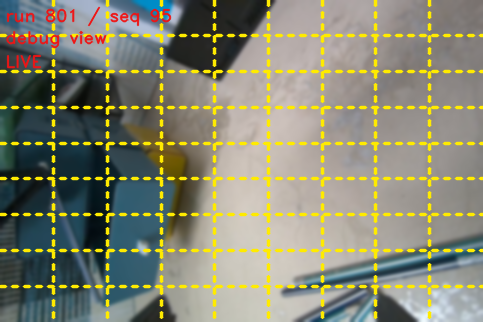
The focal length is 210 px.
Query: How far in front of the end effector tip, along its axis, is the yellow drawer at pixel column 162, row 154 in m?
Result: 0.319 metres
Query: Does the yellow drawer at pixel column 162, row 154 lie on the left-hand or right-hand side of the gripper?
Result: left
